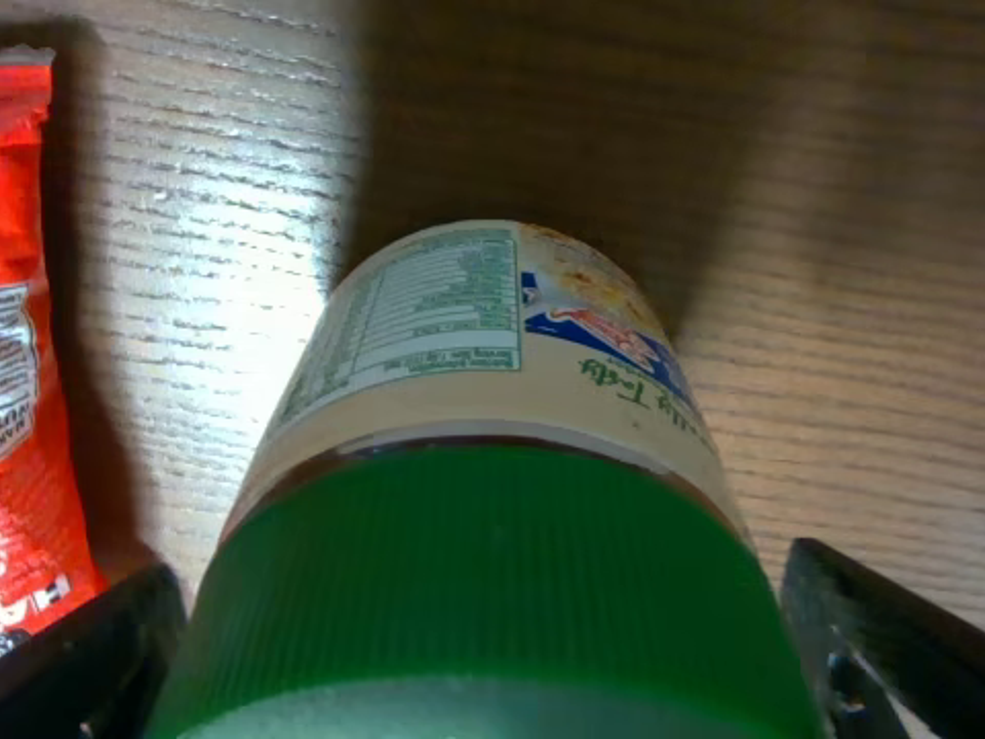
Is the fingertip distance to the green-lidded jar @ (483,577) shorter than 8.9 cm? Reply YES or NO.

YES.

